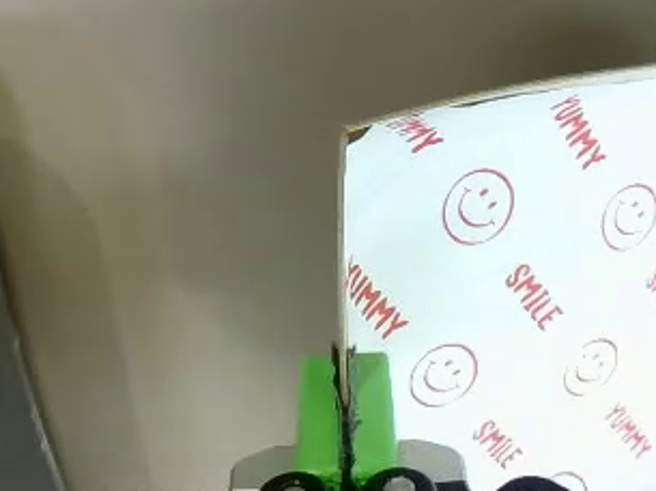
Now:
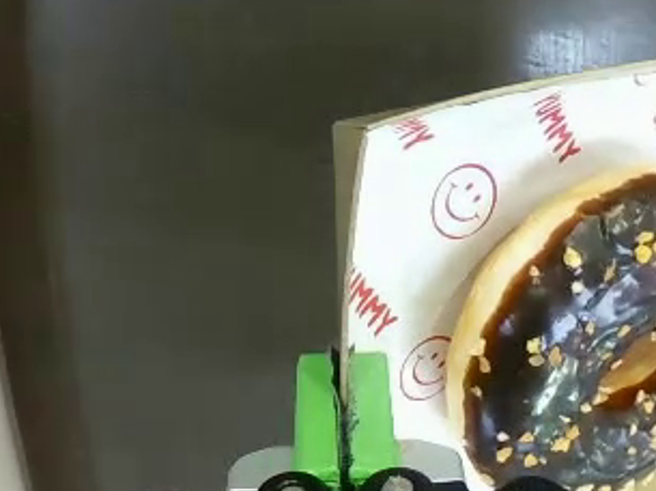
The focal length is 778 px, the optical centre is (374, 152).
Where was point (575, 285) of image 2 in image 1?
moved
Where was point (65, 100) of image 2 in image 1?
out of view
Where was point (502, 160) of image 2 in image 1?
moved
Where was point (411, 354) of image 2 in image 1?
moved
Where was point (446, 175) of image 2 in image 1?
moved
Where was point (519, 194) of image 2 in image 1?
moved
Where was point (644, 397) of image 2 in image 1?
out of view
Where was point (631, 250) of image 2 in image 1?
moved
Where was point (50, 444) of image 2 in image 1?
out of view
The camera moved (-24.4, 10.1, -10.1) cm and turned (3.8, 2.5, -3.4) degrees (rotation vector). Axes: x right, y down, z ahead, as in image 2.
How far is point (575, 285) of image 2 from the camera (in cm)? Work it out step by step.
Match in image 1: it moved, so can't triangulate
Depth ≈ 14.3 cm
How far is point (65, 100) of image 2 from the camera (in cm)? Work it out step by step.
Match in image 1: out of view, so can't triangulate
Depth ≈ 27.0 cm
